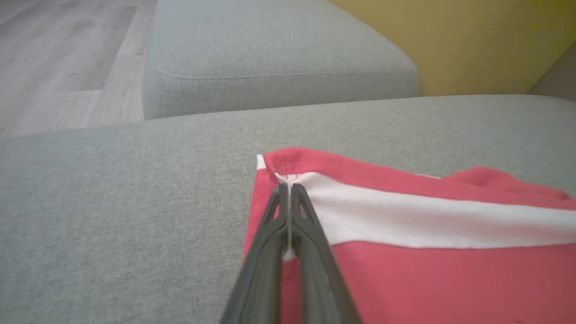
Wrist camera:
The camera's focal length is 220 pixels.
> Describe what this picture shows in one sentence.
A gripper reaches down to a red and white cloth lying on a grey-green upholstered surface, with a cushion, something yellow and a patch of wood-look floor behind it.
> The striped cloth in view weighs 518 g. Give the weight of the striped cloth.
The striped cloth weighs 518 g.
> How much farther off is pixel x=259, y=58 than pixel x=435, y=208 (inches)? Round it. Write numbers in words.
Nine inches
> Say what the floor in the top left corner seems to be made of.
It seems to be made of wood or wood-effect planks.
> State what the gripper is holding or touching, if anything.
Apparently a red and white cloth
